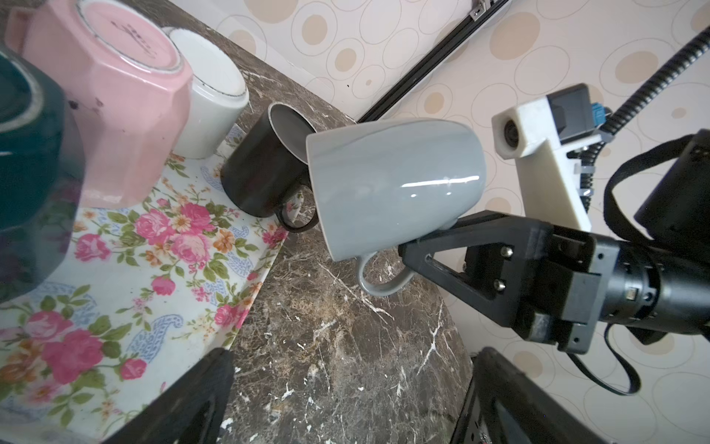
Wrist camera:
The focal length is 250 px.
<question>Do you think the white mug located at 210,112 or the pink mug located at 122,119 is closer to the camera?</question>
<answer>I'd say the pink mug.</answer>
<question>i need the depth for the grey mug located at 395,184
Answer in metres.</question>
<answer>Maybe 0.141 metres.</answer>
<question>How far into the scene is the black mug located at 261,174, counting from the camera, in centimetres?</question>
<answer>It's about 25.5 centimetres away.</answer>
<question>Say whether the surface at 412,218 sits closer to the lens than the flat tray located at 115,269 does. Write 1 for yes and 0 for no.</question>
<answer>1</answer>
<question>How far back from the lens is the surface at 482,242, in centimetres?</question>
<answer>Roughly 16.2 centimetres.</answer>
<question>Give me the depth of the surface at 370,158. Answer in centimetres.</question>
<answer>14.1 centimetres or so.</answer>
